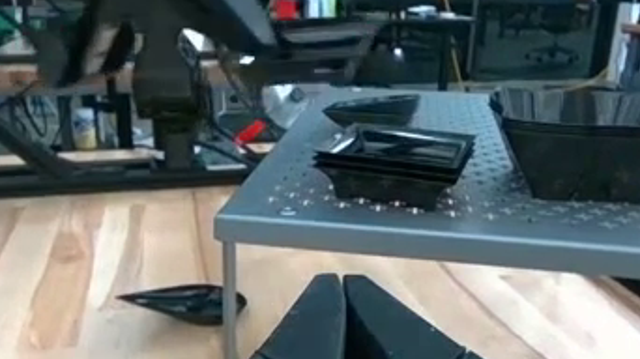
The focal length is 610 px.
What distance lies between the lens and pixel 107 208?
0.67 metres

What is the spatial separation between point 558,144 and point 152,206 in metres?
0.52

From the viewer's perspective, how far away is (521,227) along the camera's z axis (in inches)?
9.77

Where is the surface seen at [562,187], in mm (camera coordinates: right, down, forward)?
(106, 4, 270)

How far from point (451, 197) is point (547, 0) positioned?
373.2 cm

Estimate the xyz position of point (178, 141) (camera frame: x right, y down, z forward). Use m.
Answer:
(-0.173, -0.046, 0.738)

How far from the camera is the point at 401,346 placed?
0.08 meters

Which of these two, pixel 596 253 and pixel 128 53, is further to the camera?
pixel 128 53

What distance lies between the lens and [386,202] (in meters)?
0.27

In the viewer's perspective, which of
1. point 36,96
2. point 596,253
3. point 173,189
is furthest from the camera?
point 36,96

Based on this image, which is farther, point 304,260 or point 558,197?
point 304,260

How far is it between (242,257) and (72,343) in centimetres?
18.2

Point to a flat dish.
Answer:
(375,109)

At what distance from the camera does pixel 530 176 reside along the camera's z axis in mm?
272

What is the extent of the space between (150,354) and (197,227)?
22.6cm

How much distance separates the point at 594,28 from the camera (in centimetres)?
366.1

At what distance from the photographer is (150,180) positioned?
0.73 metres

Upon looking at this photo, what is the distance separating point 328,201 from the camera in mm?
274
